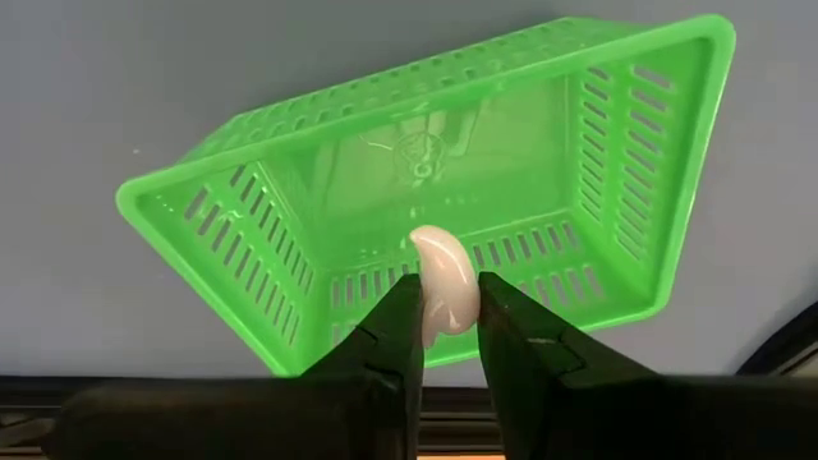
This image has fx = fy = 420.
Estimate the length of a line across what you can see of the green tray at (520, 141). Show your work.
Physical span ≈ 14.9 cm
Opposite edges: (147, 239), (704, 154)
Apparent span = sqrt((704 - 147)^2 + (239 - 154)^2) = 563 px
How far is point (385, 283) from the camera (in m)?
0.191
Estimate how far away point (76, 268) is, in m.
0.188
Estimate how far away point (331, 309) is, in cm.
18.9
